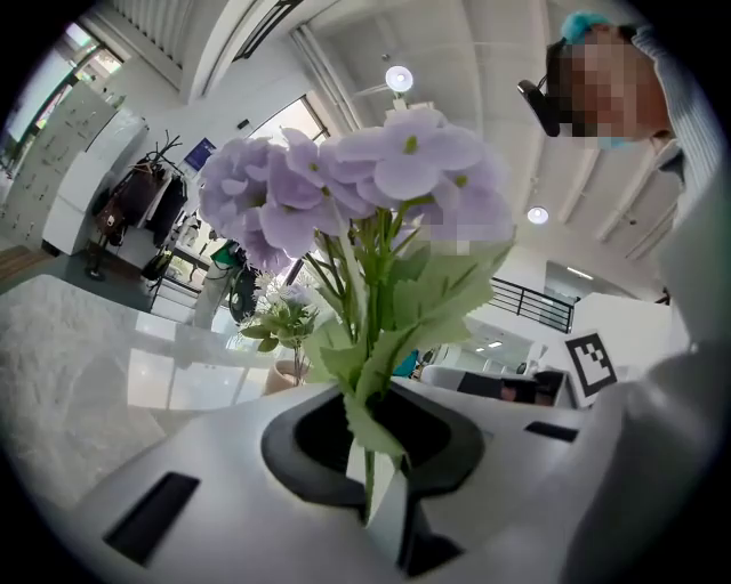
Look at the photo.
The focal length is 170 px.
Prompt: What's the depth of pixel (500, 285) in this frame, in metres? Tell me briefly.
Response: Roughly 4.14 m.

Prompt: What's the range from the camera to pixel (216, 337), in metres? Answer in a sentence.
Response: The depth is 0.52 m.

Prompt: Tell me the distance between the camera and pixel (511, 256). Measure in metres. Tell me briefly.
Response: 4.07 m, roughly.

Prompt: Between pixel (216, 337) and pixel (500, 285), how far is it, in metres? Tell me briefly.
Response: Estimated: 5.71 m.

